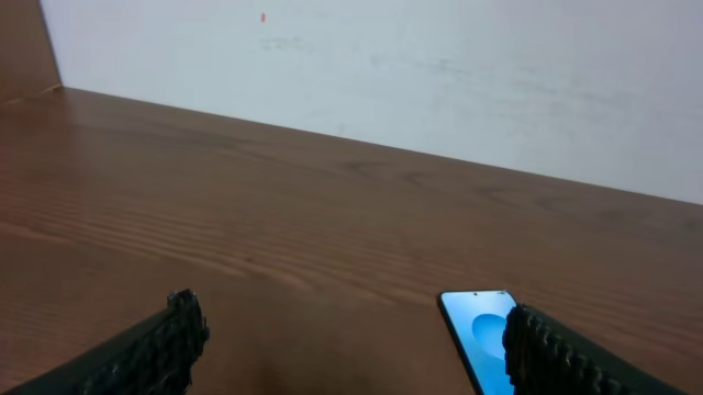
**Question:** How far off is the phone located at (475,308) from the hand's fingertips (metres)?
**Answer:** 0.256

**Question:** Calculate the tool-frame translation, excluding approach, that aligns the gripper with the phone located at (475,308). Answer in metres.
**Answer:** right: 0.108, then down: 0.157

